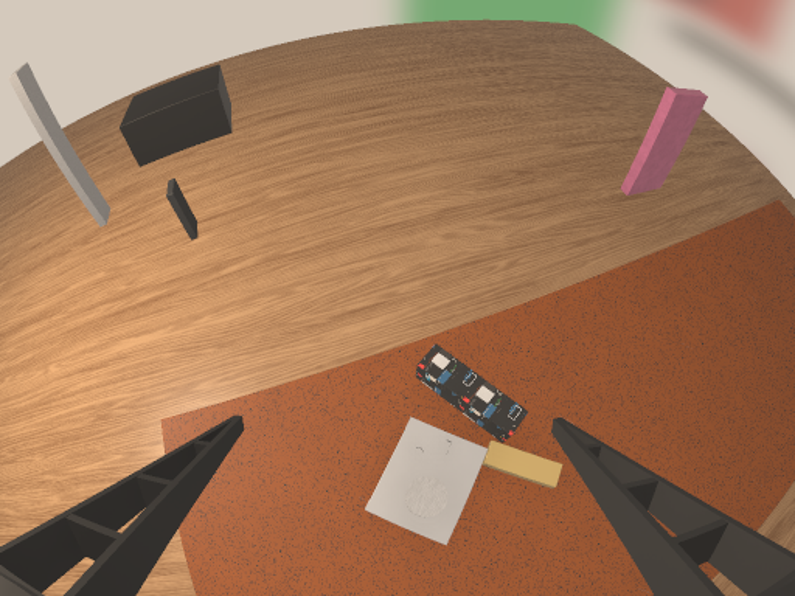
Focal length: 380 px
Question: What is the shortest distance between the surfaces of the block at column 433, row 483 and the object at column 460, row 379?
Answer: 3.3 centimetres

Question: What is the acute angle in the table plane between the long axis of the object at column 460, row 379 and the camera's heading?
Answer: 49 deg

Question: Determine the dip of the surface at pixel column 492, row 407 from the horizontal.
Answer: 1 deg

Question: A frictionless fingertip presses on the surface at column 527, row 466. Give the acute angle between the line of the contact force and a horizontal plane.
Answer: 89 deg

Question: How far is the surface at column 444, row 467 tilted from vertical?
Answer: 90 deg

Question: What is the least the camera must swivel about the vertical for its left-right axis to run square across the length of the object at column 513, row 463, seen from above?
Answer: 66 deg

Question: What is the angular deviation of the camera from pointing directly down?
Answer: 33 deg

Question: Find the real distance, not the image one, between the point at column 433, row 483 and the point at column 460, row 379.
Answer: 14.5 centimetres

